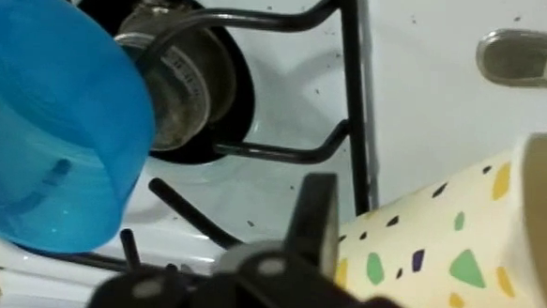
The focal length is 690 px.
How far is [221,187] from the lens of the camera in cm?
38.0

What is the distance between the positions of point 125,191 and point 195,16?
0.07 meters

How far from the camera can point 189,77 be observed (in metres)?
0.34

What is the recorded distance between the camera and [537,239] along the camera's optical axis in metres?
0.21

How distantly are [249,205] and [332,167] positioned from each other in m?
0.07

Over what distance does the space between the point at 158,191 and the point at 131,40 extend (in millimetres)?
73

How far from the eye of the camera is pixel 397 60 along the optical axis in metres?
0.27

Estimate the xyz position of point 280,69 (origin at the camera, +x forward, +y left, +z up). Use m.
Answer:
(0.324, -0.004, 0.040)

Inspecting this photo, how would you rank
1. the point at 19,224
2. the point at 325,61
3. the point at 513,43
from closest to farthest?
the point at 513,43, the point at 325,61, the point at 19,224

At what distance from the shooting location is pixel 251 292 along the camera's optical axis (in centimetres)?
11.1

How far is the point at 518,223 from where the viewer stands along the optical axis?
208 millimetres

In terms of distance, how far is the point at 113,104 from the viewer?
265 millimetres

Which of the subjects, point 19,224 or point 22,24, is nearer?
point 22,24

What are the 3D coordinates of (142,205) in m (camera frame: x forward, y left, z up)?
(0.405, 0.072, -0.028)

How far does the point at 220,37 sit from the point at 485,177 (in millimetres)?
153

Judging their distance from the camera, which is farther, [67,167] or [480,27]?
[67,167]

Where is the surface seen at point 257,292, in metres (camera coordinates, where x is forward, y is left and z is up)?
(0.111, 0.002, -0.022)

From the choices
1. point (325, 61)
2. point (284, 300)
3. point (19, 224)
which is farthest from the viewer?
point (19, 224)

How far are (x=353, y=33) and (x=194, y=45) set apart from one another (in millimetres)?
93

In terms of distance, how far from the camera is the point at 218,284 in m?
0.12

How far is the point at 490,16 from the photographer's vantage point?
243 millimetres

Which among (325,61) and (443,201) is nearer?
(443,201)

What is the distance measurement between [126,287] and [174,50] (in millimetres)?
233
